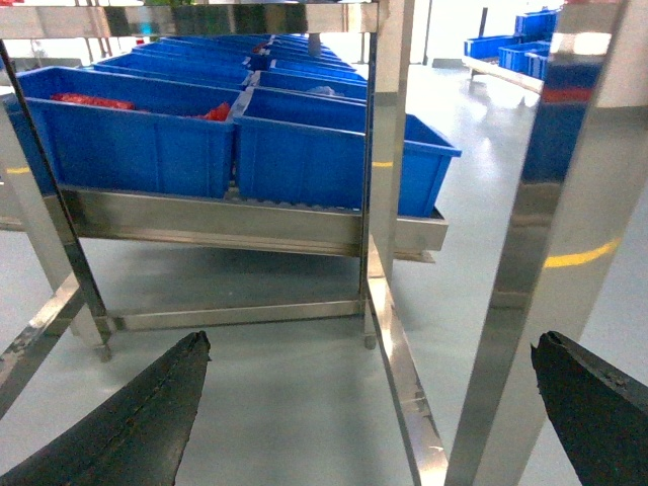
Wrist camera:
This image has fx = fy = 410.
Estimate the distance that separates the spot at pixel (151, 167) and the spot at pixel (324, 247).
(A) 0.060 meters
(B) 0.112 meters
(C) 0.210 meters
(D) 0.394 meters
(D) 0.394 meters
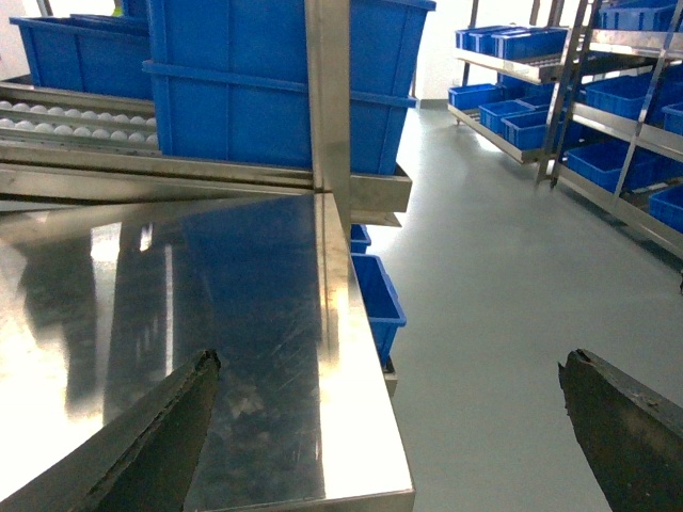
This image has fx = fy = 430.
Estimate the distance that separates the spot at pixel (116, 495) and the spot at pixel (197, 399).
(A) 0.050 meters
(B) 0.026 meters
(B) 0.026 meters
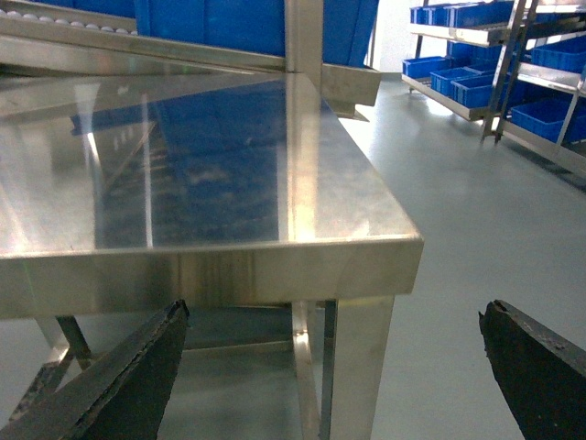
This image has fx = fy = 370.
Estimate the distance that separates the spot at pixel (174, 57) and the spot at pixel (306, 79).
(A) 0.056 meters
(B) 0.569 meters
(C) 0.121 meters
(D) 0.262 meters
(D) 0.262 meters
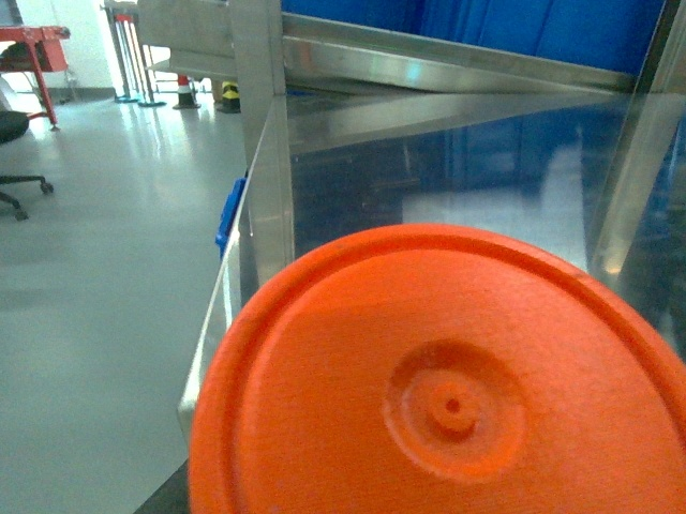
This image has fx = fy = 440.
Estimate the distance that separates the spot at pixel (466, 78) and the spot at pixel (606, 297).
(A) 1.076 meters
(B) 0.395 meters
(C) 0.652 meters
(C) 0.652 meters
